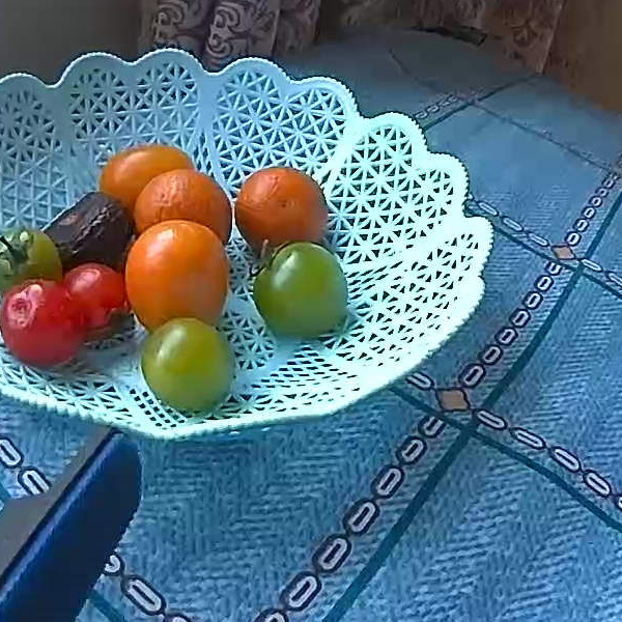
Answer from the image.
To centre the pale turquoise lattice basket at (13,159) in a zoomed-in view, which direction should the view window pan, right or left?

left

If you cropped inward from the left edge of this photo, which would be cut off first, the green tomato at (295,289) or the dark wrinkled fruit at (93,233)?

the dark wrinkled fruit

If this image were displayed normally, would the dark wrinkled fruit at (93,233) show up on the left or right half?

left

